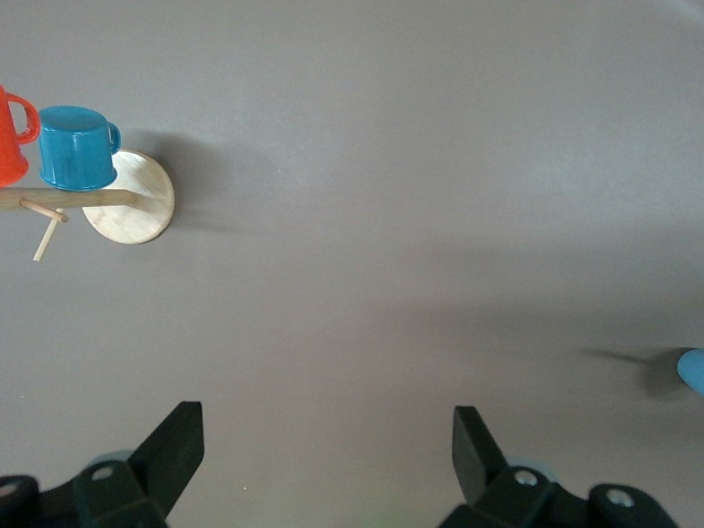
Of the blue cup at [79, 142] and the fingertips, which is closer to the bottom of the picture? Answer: the fingertips
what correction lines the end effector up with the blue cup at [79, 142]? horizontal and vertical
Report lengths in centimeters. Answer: 27.8 to the left, then 16.9 up
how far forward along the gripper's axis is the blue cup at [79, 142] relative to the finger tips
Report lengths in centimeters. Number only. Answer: 29.2
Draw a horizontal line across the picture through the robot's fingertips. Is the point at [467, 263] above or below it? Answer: above
